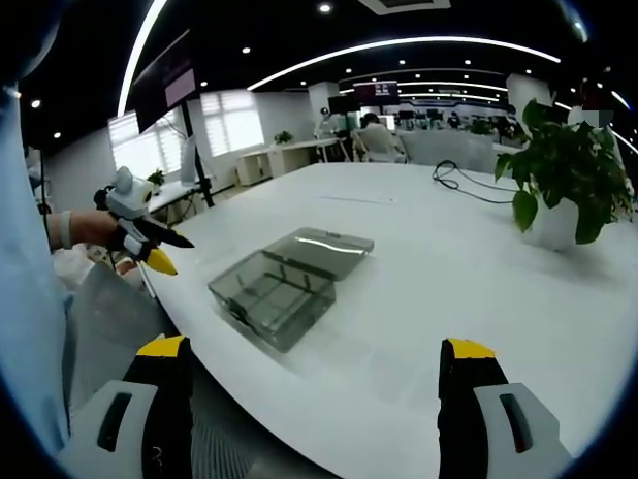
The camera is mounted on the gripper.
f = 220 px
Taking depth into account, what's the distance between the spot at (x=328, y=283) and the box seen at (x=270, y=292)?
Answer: 4.5 inches.
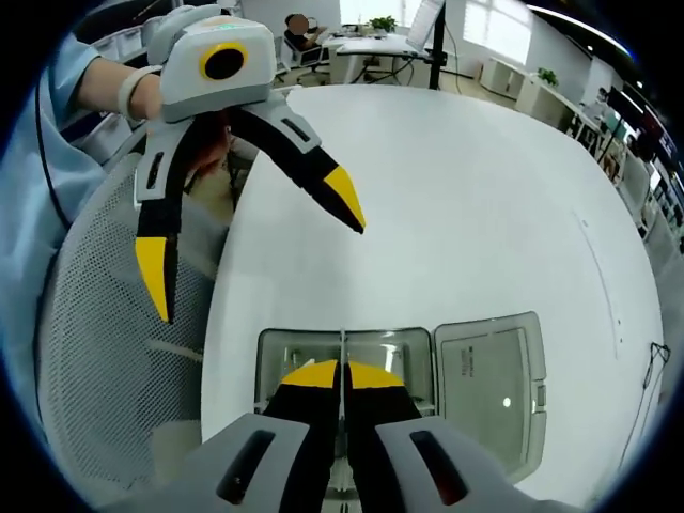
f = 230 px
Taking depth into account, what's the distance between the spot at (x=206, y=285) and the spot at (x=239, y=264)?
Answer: 2.0 inches.
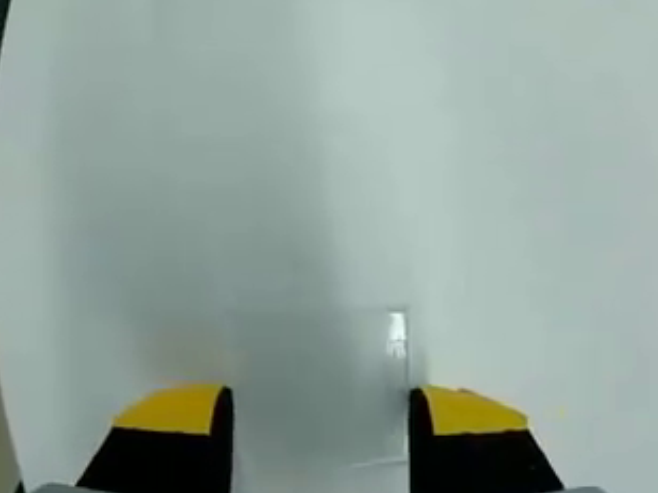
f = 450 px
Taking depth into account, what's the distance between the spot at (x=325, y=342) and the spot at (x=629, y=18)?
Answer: 6.9 inches.
